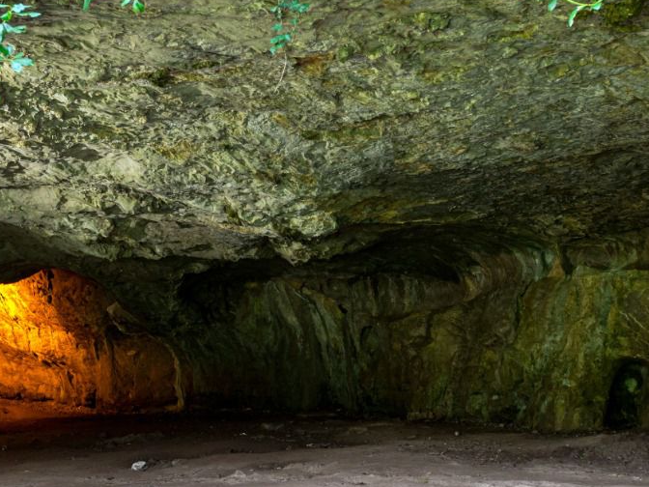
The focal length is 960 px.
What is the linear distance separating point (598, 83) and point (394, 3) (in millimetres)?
1667

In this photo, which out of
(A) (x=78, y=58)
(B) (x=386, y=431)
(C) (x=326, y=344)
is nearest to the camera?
(A) (x=78, y=58)

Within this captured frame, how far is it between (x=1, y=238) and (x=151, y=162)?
571cm

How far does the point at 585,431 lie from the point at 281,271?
5563 millimetres

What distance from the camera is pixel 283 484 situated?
7.04 meters

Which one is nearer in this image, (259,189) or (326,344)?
(259,189)

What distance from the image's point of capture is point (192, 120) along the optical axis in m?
7.18

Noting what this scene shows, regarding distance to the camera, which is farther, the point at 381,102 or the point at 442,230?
the point at 442,230

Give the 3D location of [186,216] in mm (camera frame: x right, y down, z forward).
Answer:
(-1404, -271, 9719)

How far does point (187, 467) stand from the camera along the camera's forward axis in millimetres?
8670

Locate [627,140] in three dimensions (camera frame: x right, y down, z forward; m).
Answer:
(2.23, -0.76, 7.23)

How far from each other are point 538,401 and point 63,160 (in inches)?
233

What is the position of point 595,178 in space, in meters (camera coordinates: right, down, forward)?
(2.28, -0.55, 8.23)

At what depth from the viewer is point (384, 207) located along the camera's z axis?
9307 mm

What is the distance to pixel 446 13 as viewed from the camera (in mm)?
5384

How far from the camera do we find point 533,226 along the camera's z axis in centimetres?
1005

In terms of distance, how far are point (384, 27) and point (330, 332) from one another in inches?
370

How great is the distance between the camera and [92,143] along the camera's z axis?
7663 mm

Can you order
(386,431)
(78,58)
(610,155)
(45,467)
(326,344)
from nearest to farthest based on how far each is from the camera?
(78,58), (610,155), (45,467), (386,431), (326,344)

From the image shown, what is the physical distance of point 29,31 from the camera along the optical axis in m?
5.64

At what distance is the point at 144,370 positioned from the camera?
19638 millimetres

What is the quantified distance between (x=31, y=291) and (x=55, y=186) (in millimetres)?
11466

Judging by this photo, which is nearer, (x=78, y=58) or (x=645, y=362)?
(x=78, y=58)
